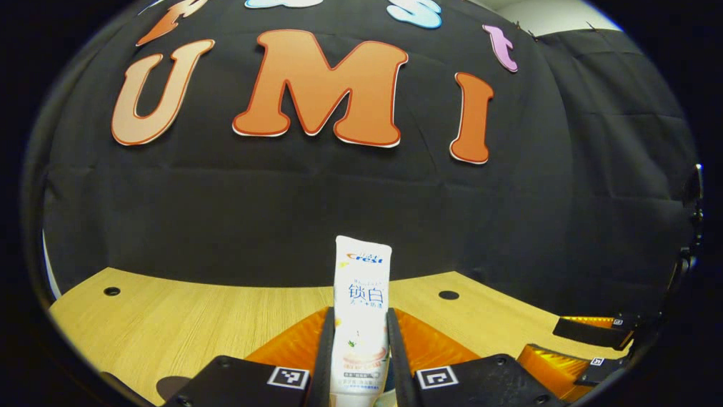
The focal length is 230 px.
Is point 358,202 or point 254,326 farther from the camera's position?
point 358,202

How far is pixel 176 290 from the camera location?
0.389 metres

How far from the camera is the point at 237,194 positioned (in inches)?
16.98

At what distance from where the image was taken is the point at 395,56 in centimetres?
48.1

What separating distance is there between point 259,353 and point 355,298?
2.76 inches

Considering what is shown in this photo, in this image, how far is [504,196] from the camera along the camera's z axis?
0.694 meters

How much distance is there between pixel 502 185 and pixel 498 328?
1.736 ft

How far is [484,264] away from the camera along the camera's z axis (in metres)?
0.714

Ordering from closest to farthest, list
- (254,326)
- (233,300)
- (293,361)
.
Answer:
(293,361) < (254,326) < (233,300)

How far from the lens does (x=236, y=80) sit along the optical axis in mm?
372

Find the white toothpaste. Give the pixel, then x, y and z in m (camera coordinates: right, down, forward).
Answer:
(361, 303), at (0.000, 0.069, 0.127)

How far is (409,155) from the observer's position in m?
0.541

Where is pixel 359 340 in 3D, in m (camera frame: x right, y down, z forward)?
(-0.001, 0.088, 0.108)

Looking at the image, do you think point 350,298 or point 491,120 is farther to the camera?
point 491,120

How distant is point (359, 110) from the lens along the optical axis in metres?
0.475

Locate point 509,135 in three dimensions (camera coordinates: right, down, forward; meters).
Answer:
(0.532, -0.282, 0.669)

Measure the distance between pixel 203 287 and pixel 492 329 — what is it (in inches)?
27.58

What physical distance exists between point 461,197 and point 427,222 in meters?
0.139

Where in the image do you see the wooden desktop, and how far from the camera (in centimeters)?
[189, 317], 30.3 centimeters
